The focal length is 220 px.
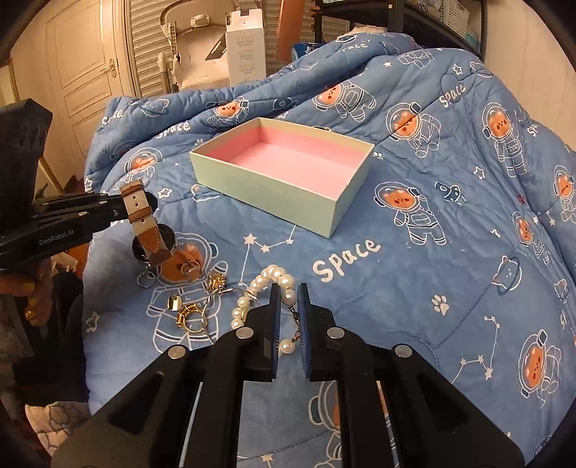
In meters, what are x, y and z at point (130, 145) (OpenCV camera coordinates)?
(-0.315, -0.174, 0.335)

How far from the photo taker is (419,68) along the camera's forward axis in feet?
0.837

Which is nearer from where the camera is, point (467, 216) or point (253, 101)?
point (467, 216)

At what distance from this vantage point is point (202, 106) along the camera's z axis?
0.371 m

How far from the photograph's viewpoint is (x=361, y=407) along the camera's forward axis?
0.043 m

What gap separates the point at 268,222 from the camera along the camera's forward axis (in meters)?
0.236

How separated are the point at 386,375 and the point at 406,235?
0.189 metres

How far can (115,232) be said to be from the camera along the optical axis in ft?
0.695

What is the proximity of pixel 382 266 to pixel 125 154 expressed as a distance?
455mm

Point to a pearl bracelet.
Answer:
[277,279]

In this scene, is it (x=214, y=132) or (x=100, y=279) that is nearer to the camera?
(x=100, y=279)

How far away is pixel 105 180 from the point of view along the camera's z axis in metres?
0.307

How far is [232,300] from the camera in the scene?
0.565 ft

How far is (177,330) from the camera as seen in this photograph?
0.486 feet

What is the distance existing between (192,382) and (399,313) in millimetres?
165

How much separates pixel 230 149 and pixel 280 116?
0.481 ft

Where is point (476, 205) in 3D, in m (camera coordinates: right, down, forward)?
(0.303, -0.044, 0.258)

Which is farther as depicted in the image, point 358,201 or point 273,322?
point 358,201
